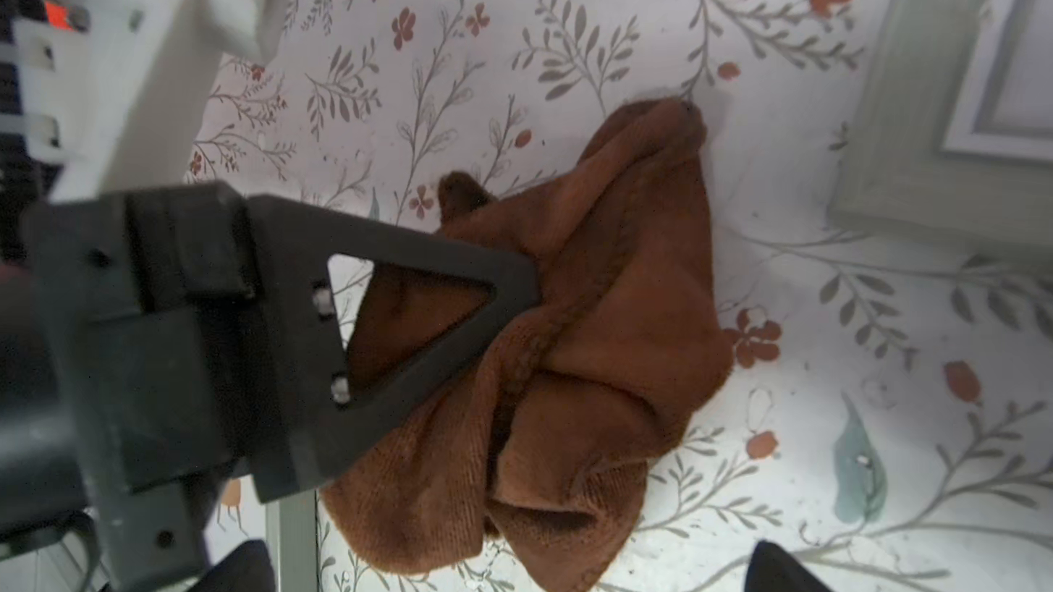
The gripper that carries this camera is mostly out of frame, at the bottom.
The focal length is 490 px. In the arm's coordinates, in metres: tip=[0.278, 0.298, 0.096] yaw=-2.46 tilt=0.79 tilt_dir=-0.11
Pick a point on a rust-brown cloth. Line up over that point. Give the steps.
Rust-brown cloth: at (527, 451)
Where the gripper would land: (603, 511)
Offset right in the image ≈ -0.012 m
Offset up in the image ≈ 0.016 m
Image right, in the arm's axes = (cos(yaw), sin(yaw)) = (cos(-2.46), sin(-2.46)) = (-0.777, -0.630)
Image up, in the arm's axes = (-sin(yaw), cos(yaw)) = (0.630, -0.777)
Move = offset right * image right + offset up * image up = -0.012 * (-0.777, -0.630) + 0.016 * (0.630, -0.777) = (0.019, -0.005) m
Target = tip + move = (0.278, 0.298) + (0.019, -0.005) = (0.297, 0.293) m
Distance to move = sqrt(0.019^2 + (-0.005)^2) = 0.01965 m
Already lined up (within 0.02 m)? 0.01965 < 0.02, so yes
